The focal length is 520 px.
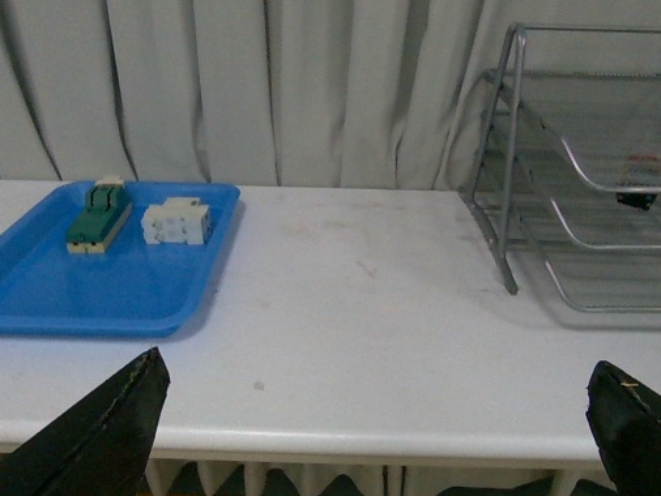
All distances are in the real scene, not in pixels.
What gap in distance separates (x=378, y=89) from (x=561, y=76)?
23.0 cm

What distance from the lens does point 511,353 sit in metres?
0.50

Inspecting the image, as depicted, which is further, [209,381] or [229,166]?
[229,166]

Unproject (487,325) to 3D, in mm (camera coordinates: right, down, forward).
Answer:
(160, 79, 531)

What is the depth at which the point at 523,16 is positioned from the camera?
2.068 ft

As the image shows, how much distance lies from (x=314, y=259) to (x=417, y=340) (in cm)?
17.8

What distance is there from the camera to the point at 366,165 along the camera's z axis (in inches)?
30.03

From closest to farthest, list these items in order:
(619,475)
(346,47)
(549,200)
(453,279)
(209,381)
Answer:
(619,475) < (209,381) < (549,200) < (453,279) < (346,47)

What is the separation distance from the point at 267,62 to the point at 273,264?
0.28m

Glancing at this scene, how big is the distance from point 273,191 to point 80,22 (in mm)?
342

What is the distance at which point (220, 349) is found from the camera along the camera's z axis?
1.612 ft

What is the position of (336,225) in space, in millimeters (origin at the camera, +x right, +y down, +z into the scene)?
(8, -31, 713)

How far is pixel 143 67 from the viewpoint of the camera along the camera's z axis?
27.27 inches

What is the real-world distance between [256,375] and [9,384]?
8.44 inches

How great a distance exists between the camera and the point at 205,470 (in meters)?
1.12

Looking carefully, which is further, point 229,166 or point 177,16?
point 229,166

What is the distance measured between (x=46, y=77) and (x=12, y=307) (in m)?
0.34

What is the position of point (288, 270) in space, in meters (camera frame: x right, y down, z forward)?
(-0.050, 0.027, 0.610)

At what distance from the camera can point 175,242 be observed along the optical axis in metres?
0.65

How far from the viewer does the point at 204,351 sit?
1.604ft

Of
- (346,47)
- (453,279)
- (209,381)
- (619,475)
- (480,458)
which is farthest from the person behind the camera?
(346,47)

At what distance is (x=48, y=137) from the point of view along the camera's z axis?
75.7 centimetres
